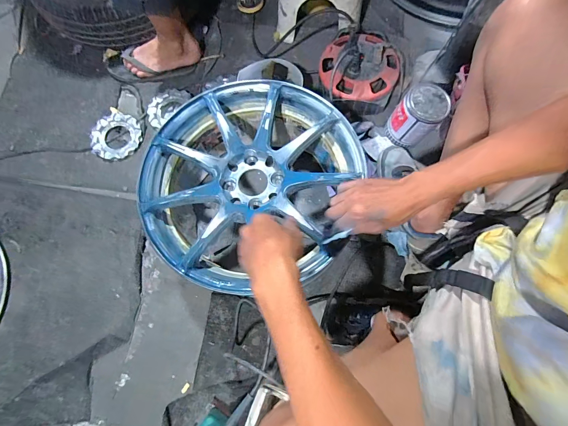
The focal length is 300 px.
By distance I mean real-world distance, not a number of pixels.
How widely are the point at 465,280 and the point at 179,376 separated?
61.4 cm

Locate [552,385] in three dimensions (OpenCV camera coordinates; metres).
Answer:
(0.201, 0.130, 0.224)

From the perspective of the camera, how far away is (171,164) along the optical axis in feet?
2.073

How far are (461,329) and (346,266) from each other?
345mm

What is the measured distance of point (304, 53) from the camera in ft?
2.894

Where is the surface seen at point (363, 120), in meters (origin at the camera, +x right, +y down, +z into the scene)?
(0.215, -0.252, 0.810)

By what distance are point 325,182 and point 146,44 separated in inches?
26.86

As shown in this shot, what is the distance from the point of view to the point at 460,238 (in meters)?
0.481

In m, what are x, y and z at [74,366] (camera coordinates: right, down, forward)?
(-0.477, 0.348, 0.679)

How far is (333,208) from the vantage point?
1.574 feet

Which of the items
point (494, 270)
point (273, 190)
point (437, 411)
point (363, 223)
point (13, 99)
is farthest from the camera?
point (13, 99)

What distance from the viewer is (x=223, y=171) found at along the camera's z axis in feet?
1.958

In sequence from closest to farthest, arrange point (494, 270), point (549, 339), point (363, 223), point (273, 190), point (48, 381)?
point (549, 339)
point (494, 270)
point (363, 223)
point (273, 190)
point (48, 381)

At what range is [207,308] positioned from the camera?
2.289ft

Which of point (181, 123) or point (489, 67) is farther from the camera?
point (181, 123)

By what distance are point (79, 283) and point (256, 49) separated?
0.800 meters

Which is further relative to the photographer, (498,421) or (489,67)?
(489,67)

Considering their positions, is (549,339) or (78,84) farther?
(78,84)

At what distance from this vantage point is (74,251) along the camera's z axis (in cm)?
75.2

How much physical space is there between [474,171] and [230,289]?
0.400m

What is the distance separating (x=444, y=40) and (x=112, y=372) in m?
1.239

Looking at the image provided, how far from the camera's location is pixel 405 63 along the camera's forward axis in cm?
84.0

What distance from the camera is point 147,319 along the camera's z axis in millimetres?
704
